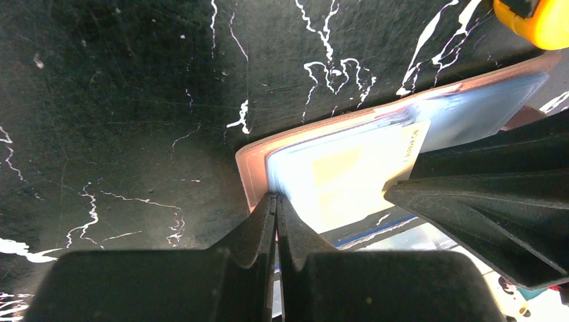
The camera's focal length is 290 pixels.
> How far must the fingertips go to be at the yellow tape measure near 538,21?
roughly 11.8cm
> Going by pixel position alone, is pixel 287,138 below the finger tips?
no
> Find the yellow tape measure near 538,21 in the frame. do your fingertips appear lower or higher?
lower
